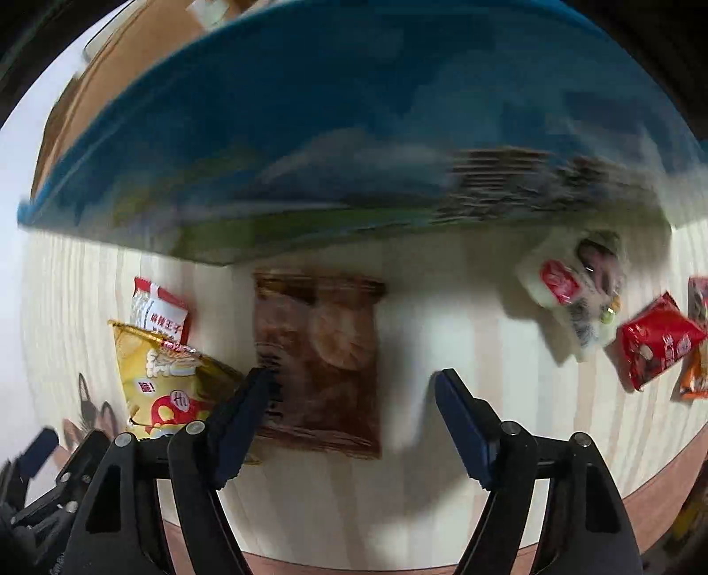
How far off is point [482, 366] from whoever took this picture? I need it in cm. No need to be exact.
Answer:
15
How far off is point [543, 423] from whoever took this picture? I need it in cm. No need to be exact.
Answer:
13
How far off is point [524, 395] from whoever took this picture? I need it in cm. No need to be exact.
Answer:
14
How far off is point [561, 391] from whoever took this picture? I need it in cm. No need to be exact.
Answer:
13
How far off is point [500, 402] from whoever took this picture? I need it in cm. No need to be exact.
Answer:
14
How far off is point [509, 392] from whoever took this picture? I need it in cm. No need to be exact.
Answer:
14
